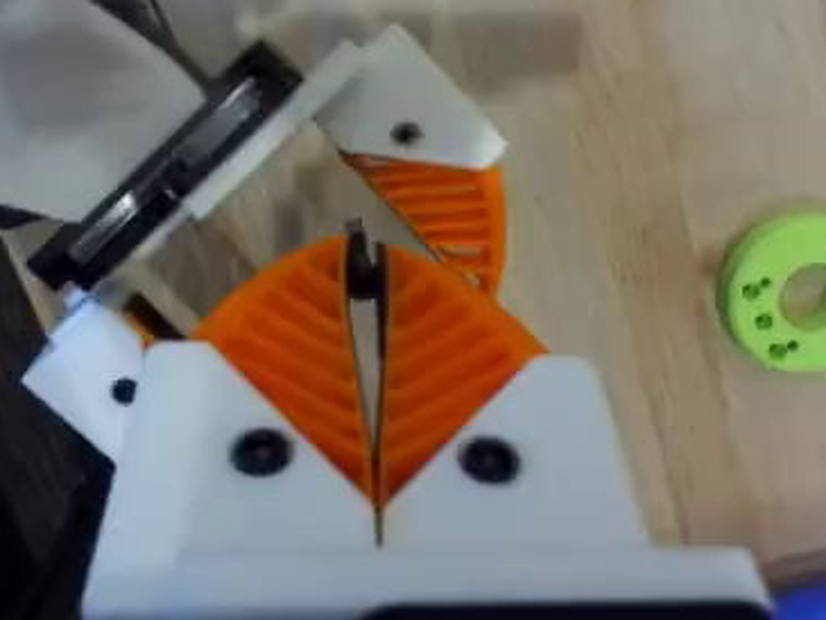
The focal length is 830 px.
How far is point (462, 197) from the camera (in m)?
0.28
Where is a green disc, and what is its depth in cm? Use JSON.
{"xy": [809, 340], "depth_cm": 44.8}
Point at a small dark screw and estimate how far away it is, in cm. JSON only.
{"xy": [259, 455], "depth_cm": 14.1}
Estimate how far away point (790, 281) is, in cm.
46.1
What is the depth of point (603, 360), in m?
0.47
